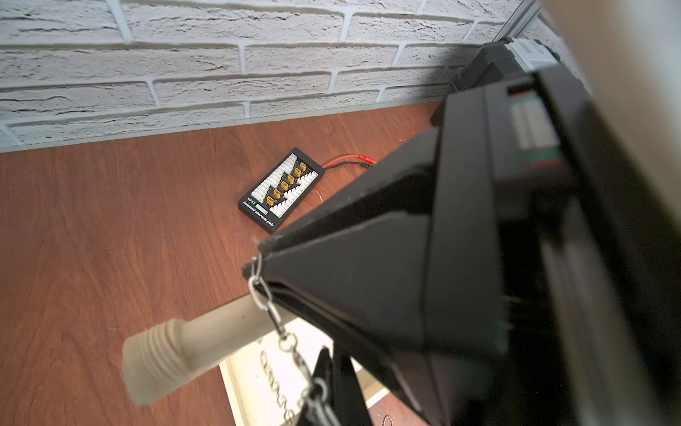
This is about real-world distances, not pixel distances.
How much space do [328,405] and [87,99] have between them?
50.5 cm

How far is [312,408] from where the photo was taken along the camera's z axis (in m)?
0.063

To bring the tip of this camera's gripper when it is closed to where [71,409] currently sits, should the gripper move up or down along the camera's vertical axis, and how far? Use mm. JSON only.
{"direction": "down", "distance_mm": 133}

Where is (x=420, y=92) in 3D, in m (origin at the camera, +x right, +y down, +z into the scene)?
(0.225, -0.313, 0.629)

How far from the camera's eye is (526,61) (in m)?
0.424

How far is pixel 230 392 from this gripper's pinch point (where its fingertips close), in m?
0.228

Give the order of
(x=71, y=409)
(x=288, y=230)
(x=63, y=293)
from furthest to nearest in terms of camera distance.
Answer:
(x=63, y=293)
(x=71, y=409)
(x=288, y=230)

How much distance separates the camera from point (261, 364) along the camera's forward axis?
300 mm

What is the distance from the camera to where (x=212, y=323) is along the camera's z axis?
0.090 meters

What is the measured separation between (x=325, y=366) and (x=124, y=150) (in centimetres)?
45.6

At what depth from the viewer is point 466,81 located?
471mm

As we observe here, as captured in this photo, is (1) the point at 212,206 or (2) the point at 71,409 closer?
(2) the point at 71,409

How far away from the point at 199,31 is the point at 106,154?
0.718 feet

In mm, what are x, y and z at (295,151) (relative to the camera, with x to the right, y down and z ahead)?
(-70, -113, 422)

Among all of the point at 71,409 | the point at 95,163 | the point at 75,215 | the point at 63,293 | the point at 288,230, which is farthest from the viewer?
the point at 95,163

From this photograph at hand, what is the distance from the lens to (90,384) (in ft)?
0.844

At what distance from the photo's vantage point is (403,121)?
556 mm

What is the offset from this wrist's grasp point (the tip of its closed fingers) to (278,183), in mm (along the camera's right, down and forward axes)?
(-94, -106, 296)

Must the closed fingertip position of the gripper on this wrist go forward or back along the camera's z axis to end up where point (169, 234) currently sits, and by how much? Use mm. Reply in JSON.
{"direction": "forward", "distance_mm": 240}

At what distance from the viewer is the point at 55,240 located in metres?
0.299

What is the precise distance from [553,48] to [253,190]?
0.669 meters

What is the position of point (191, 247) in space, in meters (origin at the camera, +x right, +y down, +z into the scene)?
(-0.202, 0.037, 0.336)

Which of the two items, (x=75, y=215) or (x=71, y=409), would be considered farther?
(x=75, y=215)

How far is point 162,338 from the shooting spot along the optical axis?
0.083 meters

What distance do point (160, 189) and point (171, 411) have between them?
0.886ft

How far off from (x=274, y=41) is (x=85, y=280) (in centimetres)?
40.3

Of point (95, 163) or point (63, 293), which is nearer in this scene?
point (63, 293)
